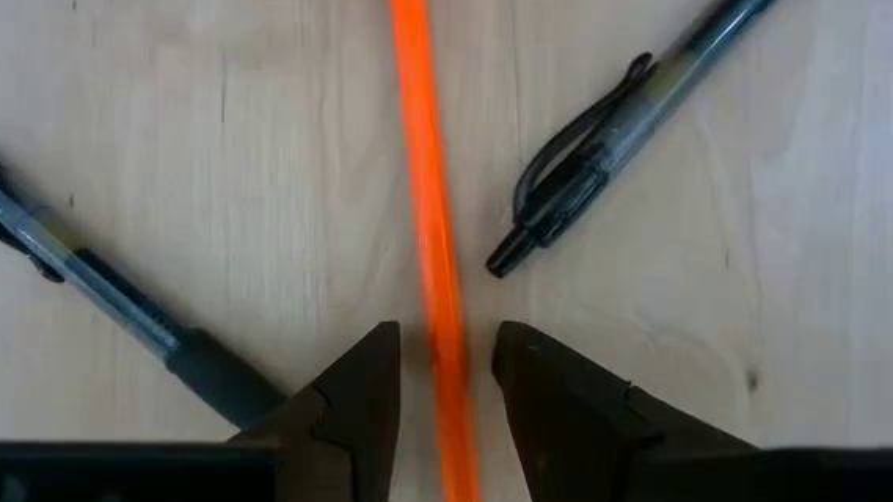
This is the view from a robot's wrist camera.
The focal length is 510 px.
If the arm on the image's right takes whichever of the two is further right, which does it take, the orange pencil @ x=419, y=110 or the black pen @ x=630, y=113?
the black pen
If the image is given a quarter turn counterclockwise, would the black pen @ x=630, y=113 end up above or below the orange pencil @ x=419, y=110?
above
